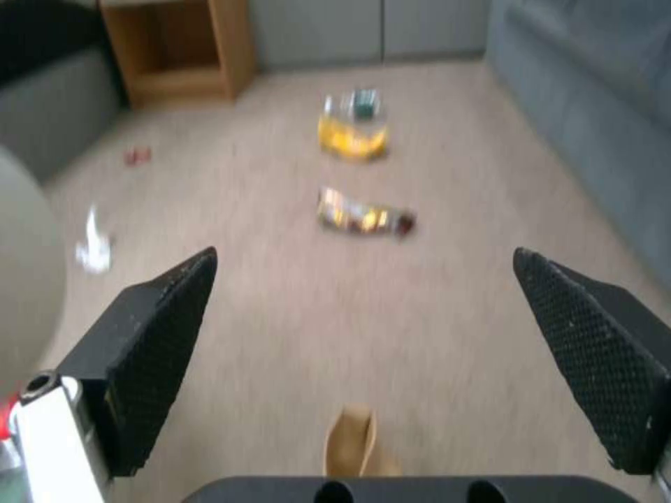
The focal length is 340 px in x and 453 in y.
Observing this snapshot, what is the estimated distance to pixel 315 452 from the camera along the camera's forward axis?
0.37m

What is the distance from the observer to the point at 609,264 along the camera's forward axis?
53.8 cm

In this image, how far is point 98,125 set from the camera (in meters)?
1.08

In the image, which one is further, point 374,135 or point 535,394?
point 374,135

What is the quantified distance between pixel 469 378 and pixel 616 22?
1.543 ft

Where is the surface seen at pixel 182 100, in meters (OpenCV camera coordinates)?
(-0.579, -0.428, 1.270)

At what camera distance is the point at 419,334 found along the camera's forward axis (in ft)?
1.55

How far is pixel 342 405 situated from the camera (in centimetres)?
40.6

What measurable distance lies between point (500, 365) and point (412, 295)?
0.473ft

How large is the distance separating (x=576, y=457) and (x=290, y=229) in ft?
1.66

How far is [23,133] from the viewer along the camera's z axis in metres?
0.86

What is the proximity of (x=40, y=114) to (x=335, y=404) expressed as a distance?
101.1cm

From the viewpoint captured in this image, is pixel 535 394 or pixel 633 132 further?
pixel 633 132

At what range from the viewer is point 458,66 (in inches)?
51.27

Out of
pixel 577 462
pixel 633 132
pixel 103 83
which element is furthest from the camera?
pixel 103 83

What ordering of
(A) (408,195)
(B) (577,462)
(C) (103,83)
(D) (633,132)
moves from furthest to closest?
(C) (103,83), (A) (408,195), (D) (633,132), (B) (577,462)

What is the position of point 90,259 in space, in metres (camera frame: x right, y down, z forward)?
(-0.475, 0.010, 0.653)

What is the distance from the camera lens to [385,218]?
0.66 m

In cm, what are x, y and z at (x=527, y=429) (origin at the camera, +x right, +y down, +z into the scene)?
(21.0, 14.6, 37.4)

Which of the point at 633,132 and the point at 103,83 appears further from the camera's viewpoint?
the point at 103,83

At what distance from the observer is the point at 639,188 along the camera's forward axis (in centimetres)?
53.6

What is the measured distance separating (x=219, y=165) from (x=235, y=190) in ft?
0.42

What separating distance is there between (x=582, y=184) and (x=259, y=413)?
0.70 metres
